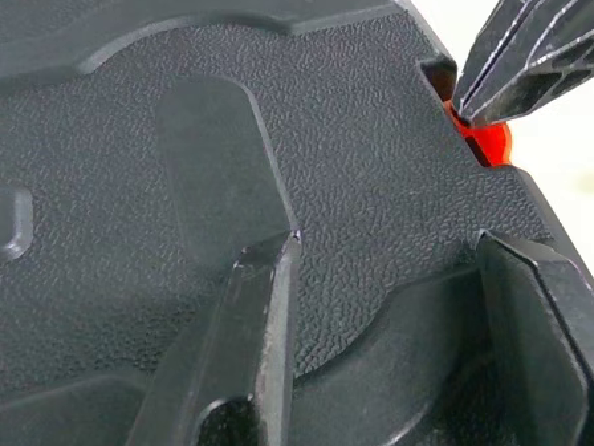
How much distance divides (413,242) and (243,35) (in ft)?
0.264

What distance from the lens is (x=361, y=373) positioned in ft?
0.271

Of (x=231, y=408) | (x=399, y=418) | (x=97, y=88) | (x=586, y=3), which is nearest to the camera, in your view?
(x=231, y=408)

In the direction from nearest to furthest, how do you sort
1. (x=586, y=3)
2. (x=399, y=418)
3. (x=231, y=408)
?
(x=231, y=408)
(x=399, y=418)
(x=586, y=3)

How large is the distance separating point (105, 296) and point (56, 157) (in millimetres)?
38

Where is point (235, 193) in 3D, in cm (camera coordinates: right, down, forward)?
(-1.2, -0.6, 10.3)

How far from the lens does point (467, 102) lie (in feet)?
0.385

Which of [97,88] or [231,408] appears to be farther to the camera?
[97,88]

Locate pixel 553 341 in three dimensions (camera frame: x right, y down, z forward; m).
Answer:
(0.031, 0.015, 0.061)

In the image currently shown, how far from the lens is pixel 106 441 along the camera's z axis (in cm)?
8.1

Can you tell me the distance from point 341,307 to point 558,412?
39 mm

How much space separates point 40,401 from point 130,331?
1.6 centimetres

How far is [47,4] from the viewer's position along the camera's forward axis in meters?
0.149

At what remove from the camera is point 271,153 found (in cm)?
11.0

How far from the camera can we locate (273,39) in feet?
0.466

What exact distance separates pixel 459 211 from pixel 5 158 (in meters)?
0.096

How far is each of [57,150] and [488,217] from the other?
0.090 m

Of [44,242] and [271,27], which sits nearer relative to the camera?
[44,242]

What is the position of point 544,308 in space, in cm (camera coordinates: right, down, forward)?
(3.2, 1.1, 6.4)

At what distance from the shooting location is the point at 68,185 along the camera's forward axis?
0.109m

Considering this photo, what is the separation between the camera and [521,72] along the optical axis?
0.351 ft

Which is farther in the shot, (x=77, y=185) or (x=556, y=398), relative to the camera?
(x=77, y=185)

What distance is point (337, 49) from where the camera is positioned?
12.7 centimetres
